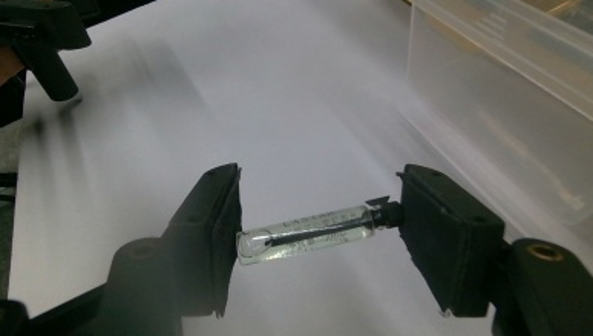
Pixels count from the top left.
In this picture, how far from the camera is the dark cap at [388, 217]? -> approximately 9.1 centimeters
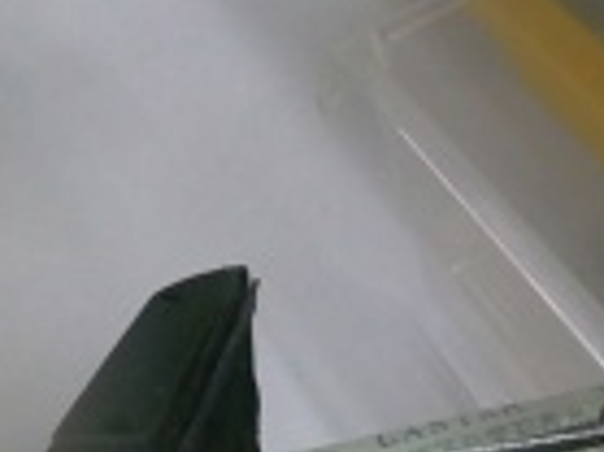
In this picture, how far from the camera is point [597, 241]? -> approximately 25.7 centimeters
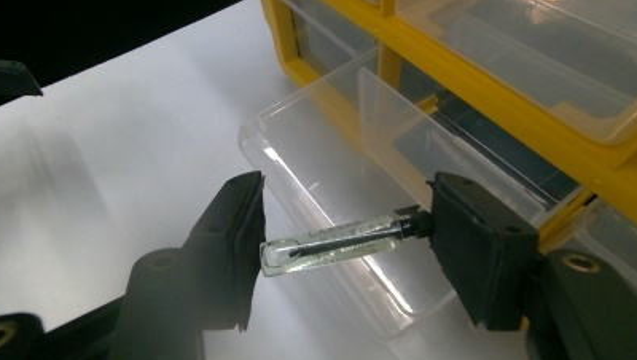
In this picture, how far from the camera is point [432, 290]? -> approximately 21.6 centimeters
